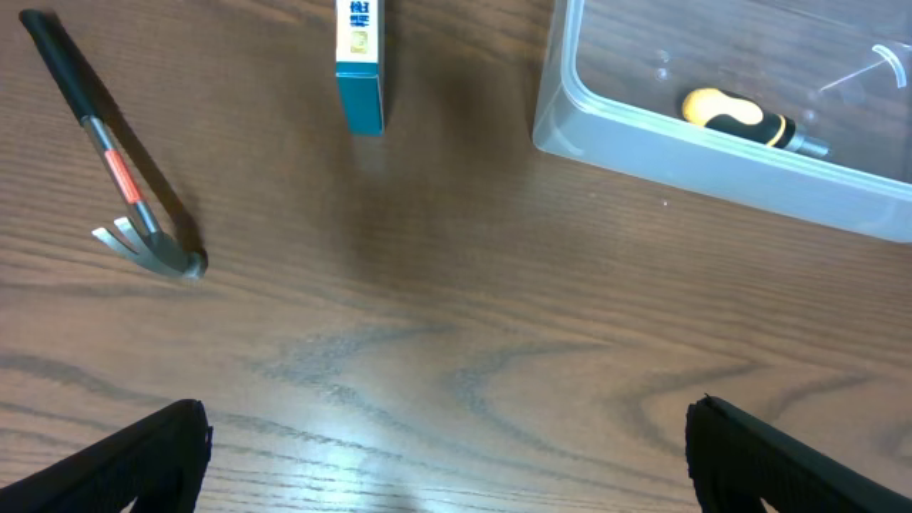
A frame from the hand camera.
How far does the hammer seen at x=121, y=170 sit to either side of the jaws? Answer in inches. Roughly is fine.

Left by 7 in

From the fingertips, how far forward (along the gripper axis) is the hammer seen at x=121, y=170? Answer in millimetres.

175 mm

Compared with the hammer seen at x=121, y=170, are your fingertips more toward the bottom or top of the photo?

Bottom

